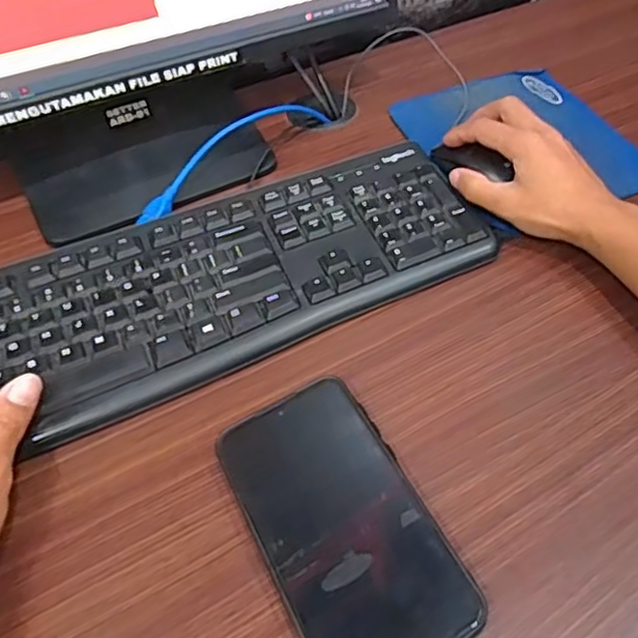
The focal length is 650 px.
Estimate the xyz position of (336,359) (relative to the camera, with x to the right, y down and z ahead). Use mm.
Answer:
(14, 24, 430)

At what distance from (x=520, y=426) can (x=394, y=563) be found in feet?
0.356

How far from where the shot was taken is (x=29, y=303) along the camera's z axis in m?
0.477

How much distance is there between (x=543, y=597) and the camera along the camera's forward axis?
32.6cm

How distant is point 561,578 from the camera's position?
328 millimetres

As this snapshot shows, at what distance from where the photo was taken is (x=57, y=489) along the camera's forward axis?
411 millimetres

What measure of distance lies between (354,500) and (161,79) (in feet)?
1.206

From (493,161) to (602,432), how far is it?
0.722ft

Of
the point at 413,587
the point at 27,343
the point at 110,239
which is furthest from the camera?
the point at 110,239

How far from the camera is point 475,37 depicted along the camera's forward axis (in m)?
0.751

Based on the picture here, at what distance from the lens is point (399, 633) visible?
0.321 metres

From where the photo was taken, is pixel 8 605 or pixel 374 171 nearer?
pixel 8 605

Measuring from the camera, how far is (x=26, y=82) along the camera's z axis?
19.86 inches

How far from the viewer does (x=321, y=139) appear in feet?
1.942

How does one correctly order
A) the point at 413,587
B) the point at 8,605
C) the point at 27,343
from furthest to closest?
the point at 27,343 → the point at 8,605 → the point at 413,587

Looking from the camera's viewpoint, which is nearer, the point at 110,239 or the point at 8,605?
the point at 8,605

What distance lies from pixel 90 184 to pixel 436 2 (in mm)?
439

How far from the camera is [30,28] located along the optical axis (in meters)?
0.479

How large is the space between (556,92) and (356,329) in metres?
0.342

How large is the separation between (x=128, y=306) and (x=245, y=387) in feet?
0.335

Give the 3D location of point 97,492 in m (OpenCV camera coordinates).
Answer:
(-0.115, 0.091, 0.406)

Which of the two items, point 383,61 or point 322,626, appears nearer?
point 322,626

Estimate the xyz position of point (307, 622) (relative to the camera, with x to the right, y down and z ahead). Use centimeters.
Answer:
(-0.1, 13.9, 33.3)
